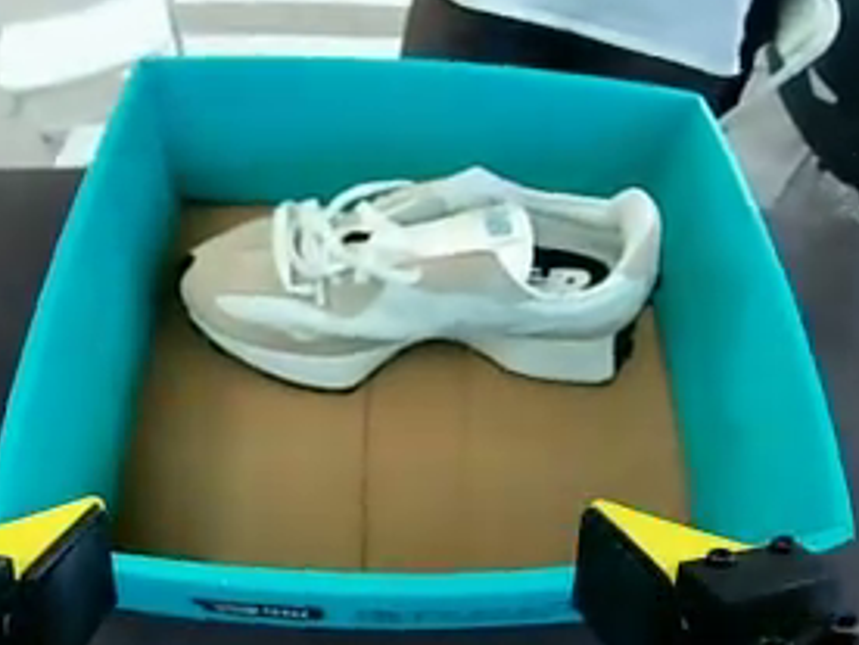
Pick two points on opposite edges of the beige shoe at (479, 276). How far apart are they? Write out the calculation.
True size: about 27.4 cm
Edge pixels: (181, 284), (657, 272)
Size in pixels = sqrt((657 - 181)^2 + (284 - 272)^2) = 476 px
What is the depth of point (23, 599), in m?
0.078
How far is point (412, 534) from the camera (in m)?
0.351
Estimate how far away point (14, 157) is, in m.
1.672
